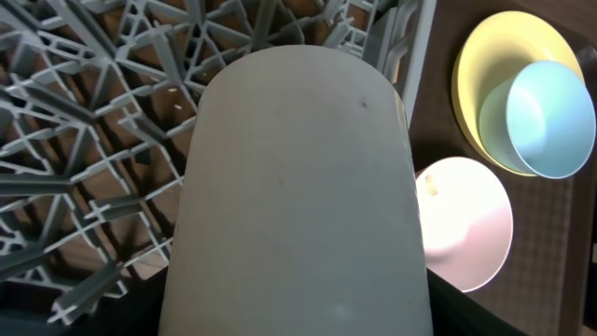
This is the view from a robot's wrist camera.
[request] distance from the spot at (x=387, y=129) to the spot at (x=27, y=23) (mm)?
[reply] 270 mm
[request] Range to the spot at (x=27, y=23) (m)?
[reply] 0.213 m
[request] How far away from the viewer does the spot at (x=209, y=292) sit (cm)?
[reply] 6.2 cm
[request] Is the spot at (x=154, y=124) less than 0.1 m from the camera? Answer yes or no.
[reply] no
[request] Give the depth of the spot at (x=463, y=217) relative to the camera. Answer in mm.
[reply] 314 mm
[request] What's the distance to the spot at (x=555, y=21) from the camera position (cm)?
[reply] 38.1 cm
